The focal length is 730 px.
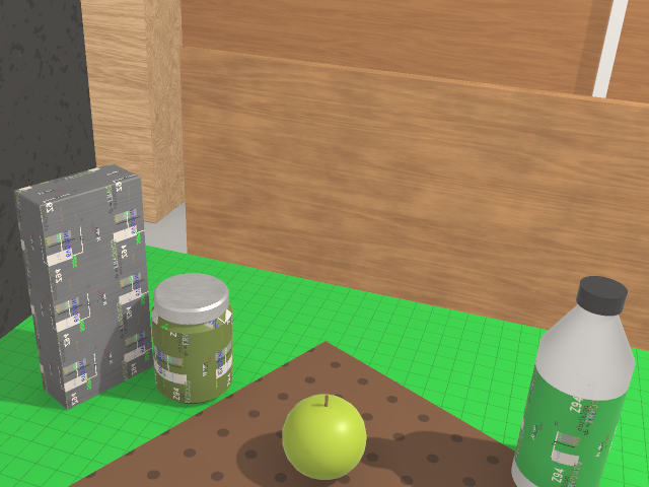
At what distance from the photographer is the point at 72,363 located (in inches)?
23.17

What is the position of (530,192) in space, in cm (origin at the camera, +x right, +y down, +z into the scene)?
(24.4, -6.1, 87.1)

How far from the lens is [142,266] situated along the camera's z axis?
0.610 m

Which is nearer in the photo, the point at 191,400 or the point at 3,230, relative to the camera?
the point at 191,400

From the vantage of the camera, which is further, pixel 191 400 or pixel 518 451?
pixel 191 400

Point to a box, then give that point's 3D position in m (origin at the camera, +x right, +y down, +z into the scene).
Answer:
[86, 280], at (-0.187, 0.029, 0.571)

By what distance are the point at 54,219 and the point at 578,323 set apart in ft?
1.233

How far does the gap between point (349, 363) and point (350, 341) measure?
0.037 m

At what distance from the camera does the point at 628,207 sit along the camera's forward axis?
33.18 inches

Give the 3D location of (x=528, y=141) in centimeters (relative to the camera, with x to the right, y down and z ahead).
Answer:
(23.5, -11.7, 84.6)

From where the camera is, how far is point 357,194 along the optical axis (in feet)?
3.093

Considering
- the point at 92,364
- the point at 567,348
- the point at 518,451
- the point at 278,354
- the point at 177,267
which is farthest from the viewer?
the point at 177,267

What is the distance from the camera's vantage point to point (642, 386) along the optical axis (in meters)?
0.676

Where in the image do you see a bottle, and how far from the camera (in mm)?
(576,392), 490 mm

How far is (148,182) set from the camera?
8.800ft

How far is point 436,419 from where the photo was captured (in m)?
0.618

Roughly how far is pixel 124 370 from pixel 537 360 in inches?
13.67

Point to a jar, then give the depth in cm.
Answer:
[192,338], 58.1 cm

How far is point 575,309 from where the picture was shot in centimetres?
49.7

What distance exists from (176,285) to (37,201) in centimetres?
13.4
